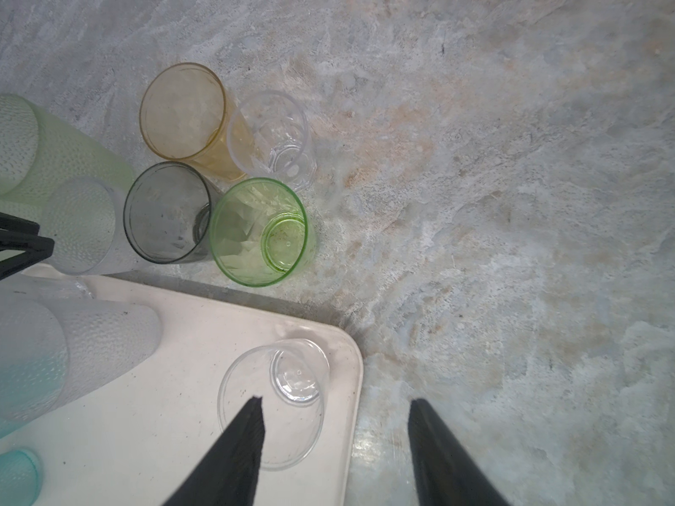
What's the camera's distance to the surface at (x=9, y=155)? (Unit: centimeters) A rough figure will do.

21 cm

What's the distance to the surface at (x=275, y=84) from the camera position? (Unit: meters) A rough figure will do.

0.30 m

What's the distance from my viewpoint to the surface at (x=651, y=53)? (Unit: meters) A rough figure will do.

0.25 m

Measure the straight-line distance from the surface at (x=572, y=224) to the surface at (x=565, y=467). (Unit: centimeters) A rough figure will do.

19 cm

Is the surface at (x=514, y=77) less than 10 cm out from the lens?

nope

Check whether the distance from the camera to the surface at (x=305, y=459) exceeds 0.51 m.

nope

